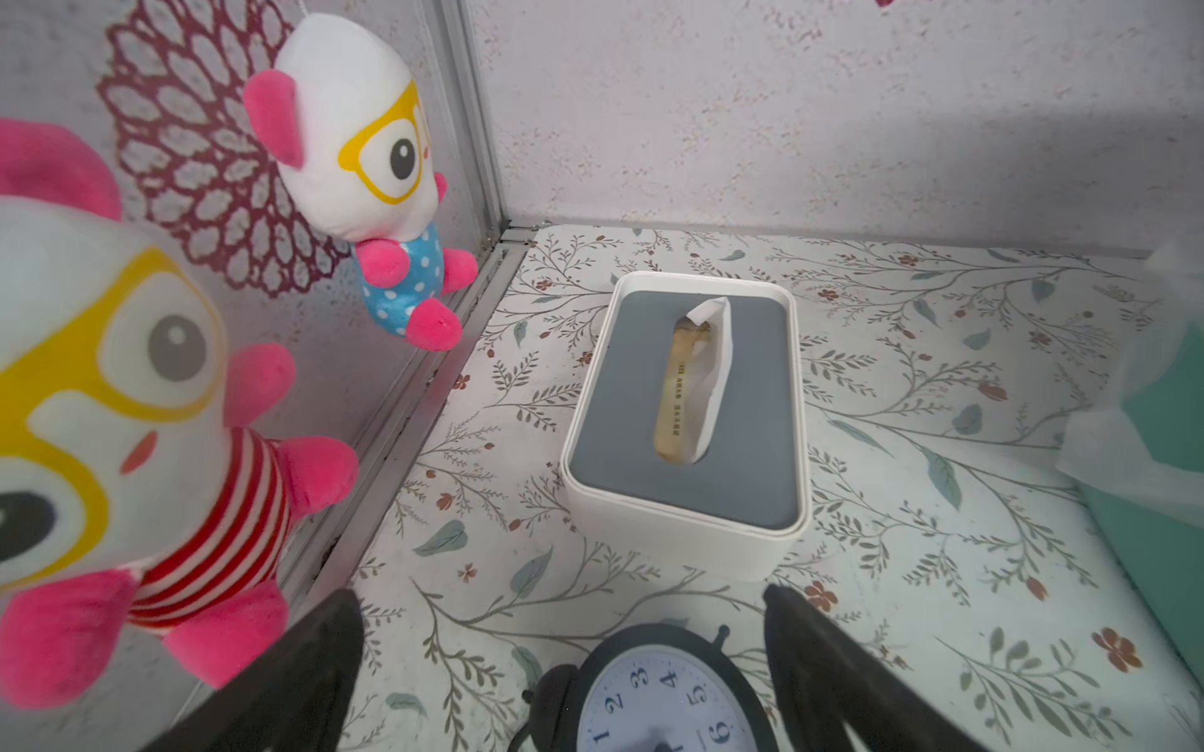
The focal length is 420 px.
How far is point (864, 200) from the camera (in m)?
0.421
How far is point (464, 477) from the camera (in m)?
0.289
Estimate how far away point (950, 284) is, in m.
0.350
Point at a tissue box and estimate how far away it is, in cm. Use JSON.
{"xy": [717, 515], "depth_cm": 19.4}
